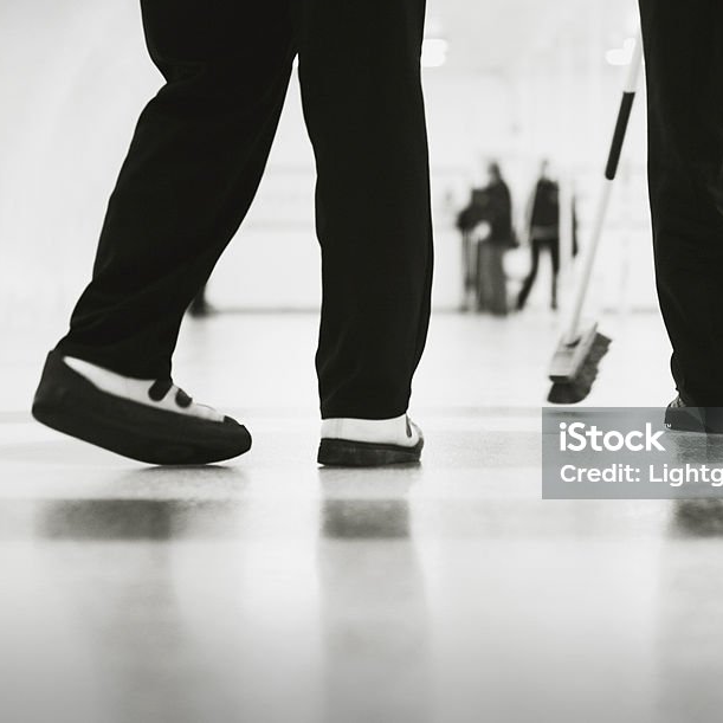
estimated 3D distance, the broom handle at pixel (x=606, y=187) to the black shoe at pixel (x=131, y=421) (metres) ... 1.3
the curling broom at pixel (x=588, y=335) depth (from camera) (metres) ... 3.7
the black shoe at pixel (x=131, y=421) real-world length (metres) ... 0.3
